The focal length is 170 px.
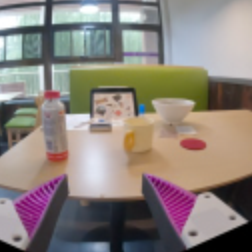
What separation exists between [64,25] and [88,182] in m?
3.27

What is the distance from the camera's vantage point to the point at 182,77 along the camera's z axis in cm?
158.1

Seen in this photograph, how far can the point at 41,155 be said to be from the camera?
1.589 feet

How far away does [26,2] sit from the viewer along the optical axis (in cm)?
231.9

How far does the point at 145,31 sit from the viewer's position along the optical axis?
3.21 m

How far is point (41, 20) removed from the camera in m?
2.55

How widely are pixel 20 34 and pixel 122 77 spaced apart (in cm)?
250.7

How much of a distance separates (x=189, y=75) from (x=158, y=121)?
0.98 m

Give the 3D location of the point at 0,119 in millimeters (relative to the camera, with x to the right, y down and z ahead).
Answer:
(-2136, -73, 2453)

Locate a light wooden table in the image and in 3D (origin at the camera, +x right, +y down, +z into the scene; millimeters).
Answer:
(231, 147), at (359, 79, 511)

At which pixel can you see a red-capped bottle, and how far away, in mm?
(54,127), 437 mm

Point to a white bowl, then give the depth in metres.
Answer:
[174, 111], 0.738 metres

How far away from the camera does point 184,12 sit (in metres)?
2.31

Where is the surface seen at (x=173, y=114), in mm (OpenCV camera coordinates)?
(208, -45, 752)

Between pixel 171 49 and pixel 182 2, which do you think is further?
pixel 171 49

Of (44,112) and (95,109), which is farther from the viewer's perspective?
(95,109)

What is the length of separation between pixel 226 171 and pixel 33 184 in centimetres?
46.2

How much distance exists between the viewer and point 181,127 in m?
0.75

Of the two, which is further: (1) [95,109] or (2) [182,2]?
(2) [182,2]

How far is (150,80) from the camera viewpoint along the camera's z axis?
1.55 metres
